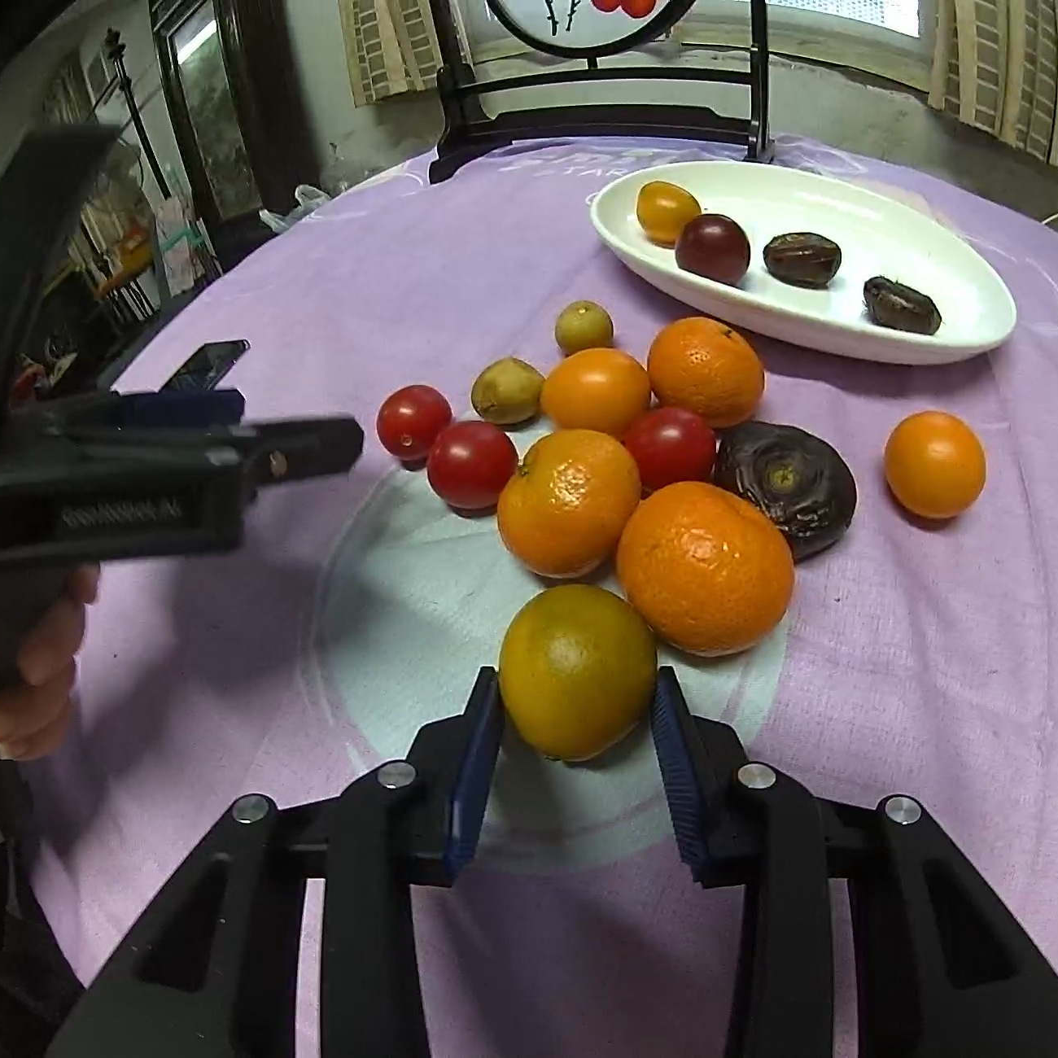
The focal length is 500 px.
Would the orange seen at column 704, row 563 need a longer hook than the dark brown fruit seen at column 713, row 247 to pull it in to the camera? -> no
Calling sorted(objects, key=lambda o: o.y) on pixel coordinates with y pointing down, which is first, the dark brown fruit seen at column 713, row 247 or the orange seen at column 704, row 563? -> the dark brown fruit
